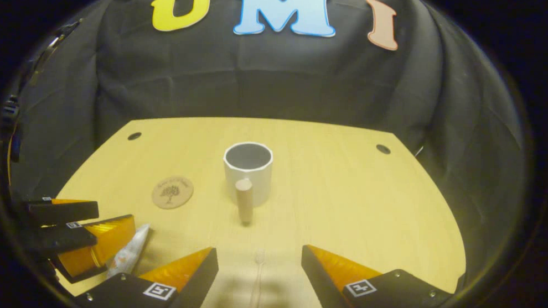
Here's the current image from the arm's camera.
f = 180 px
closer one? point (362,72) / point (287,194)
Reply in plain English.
Point (287,194) is nearer the lens.
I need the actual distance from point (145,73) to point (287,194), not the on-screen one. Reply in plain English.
That's roughly 84.3 centimeters.
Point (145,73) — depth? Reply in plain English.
Maybe 57.8 centimeters.
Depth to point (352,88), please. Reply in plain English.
Depth: 57.4 centimeters.
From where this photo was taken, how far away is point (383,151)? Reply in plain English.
Looks like 48.5 centimeters.
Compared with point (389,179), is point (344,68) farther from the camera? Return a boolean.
true
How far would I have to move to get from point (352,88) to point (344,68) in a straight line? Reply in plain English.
They're about 9.1 centimeters apart.
